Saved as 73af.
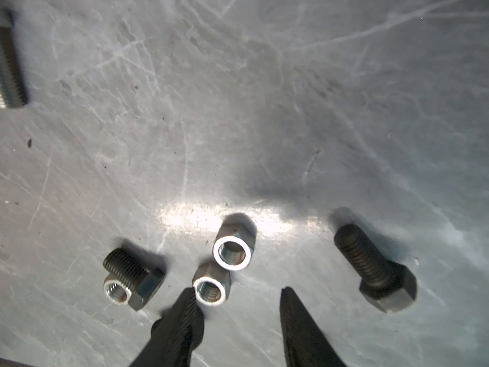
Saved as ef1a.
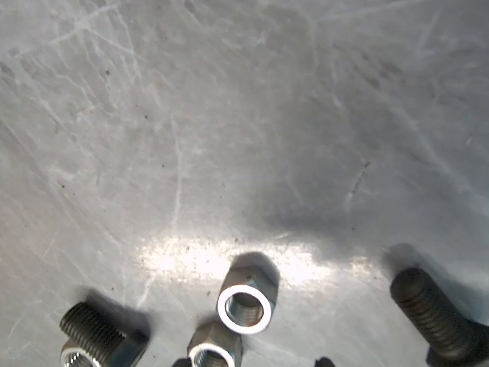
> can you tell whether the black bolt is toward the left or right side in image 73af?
Left.
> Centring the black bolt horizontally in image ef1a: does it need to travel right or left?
Right.
